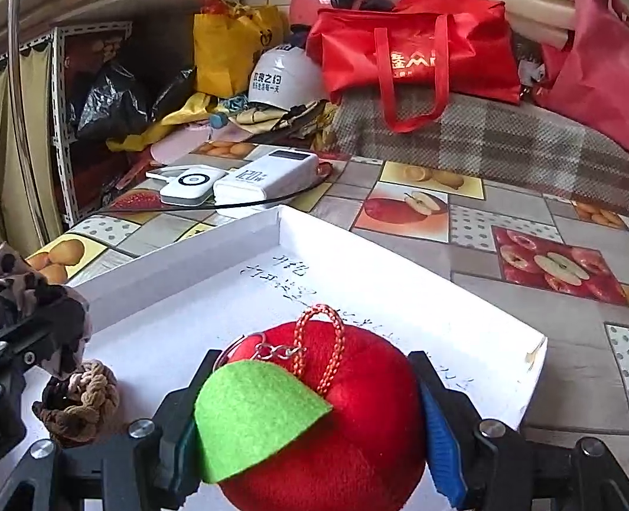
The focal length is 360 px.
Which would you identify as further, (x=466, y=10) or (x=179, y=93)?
(x=179, y=93)

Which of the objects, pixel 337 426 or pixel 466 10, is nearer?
pixel 337 426

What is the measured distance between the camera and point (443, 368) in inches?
8.66

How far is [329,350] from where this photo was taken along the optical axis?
0.10 metres

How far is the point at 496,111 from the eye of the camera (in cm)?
56.7

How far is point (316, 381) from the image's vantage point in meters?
0.09

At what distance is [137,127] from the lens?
2.736 feet

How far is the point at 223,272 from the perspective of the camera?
303 mm

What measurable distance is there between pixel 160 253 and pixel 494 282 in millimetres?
288

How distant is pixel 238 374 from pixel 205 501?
0.11m

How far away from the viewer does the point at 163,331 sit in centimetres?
23.9

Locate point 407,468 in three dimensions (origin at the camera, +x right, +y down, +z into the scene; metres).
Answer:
(0.024, 0.053, 0.079)

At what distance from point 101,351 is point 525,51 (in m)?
0.91

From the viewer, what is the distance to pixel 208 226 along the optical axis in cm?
37.8

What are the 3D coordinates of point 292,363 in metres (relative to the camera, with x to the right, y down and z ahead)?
(-0.006, 0.028, 0.094)

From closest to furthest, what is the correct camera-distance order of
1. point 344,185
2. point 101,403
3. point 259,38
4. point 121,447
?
point 121,447
point 101,403
point 344,185
point 259,38

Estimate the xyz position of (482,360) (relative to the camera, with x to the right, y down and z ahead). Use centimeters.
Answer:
(11.2, 6.9, 21.8)

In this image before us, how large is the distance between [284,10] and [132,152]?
637 millimetres

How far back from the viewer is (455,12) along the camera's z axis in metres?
0.52

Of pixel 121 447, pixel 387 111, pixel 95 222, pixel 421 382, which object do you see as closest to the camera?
pixel 121 447

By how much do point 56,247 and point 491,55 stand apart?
2.353ft

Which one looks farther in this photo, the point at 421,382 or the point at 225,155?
the point at 225,155

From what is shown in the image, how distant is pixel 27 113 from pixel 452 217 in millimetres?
1110
